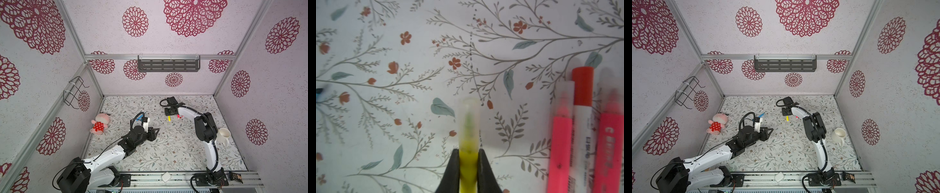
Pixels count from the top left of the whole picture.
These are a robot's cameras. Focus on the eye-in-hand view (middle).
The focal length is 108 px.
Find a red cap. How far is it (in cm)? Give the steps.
Pixel: (582, 87)
Endpoints: (581, 105), (583, 66)
Span in pixels = √((583 − 581)² + (105 − 66)²) = 39 px
Real span ≈ 3.8 cm
Depth = focal length × real span ÷ span in pixels = 108 × 3.8 ÷ 39 = 10.5 cm
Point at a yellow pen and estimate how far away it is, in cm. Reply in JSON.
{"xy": [468, 168], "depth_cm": 7.5}
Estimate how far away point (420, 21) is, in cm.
14.2
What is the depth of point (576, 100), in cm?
10.9
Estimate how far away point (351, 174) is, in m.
0.131
